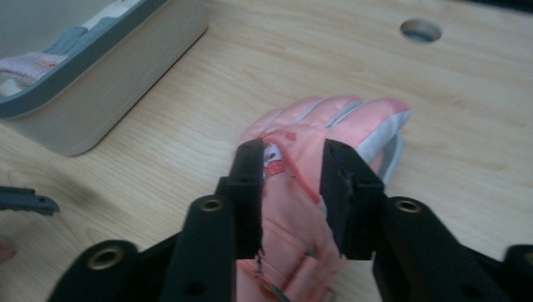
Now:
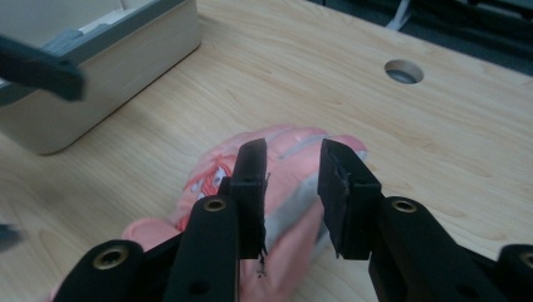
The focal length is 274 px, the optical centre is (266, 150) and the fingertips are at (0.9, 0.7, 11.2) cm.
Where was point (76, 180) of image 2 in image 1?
[110, 177]
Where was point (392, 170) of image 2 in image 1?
[425, 131]
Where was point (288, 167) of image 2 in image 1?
[338, 135]
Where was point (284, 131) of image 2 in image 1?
[321, 101]
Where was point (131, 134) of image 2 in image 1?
[155, 125]
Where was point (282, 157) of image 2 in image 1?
[329, 126]
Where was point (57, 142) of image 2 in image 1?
[83, 143]
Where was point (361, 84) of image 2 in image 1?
[379, 49]
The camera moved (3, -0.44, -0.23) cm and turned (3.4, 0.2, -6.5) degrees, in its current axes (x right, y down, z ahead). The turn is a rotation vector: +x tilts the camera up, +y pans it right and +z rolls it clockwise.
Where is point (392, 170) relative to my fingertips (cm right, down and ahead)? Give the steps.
Same point in image 1: (425, 131)
Lens distortion: small
Corrected for the turn = (425, 131) rotated by (-3.4, -0.2, 6.5) degrees = (424, 165)
Disparity in x = 424 - 392 = 32 px
Pixels from centre = 424 - 266 = 158 px
Depth = (focal length * move right - pixels from centre * move ahead) / disparity = (274 * 3 - 158 * (-0.23)) / 32 = (822 - (-36.34)) / 32 = 858.34 / 32 = 26.8 cm
Right of the camera: about 12.5 cm
Down from the camera: about 2.0 cm
Offset = (right, down, depth) - fingertips = (12.5, 2.0, 26.8) - (0.9, 0.7, 11.2) = (11.6, 1.3, 15.6) cm
Between the fingers? no
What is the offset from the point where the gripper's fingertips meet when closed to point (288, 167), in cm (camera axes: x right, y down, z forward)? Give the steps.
Same point in image 1: (338, 135)
Lens distortion: small
Corrected for the turn = (338, 135) rotated by (-3.4, -0.2, 6.5) degrees = (337, 159)
Disparity in x = 337 - 288 = 49 px
Pixels from centre = 337 - 266 = 71 px
Depth = (focal length * move right - pixels from centre * move ahead) / disparity = (274 * 3 - 71 * (-0.23)) / 49 = (822 - (-16.33)) / 49 = 838.33 / 49 = 17.1 cm
Right of the camera = (x - centre x) * depth / focal length = (288 - 266) * 17.1 / 274 = 1.4 cm
Down from the camera = (y - centre y) * depth / focal length = (167 - 150) * 17.1 / 274 = 1.1 cm
Offset = (right, down, depth) - fingertips = (1.4, 1.1, 17.1) - (0.9, 0.7, 11.2) = (0.5, 0.4, 5.9) cm
Between the fingers? no
